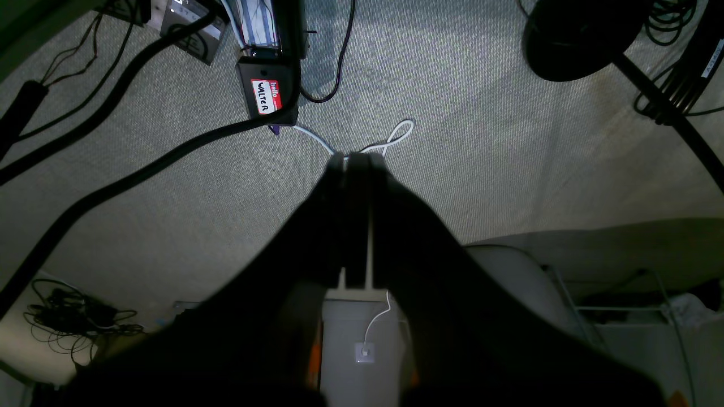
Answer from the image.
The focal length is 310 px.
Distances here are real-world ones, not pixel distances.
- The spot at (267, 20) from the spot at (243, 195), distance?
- about 42.3 cm
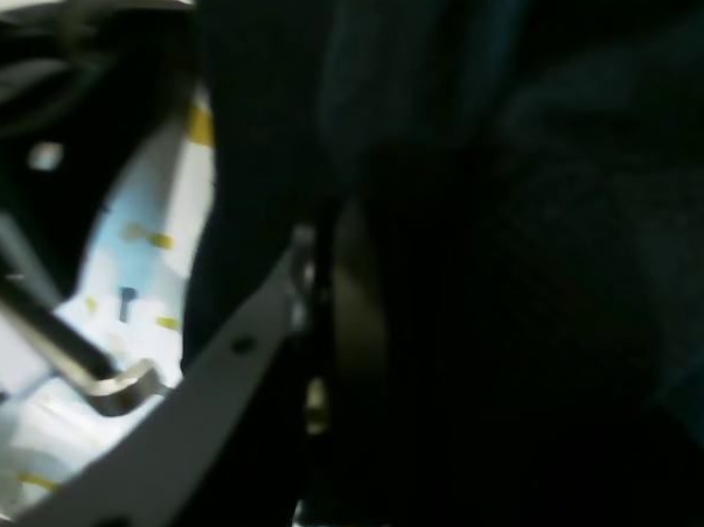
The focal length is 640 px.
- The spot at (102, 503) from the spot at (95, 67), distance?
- about 15.9 cm
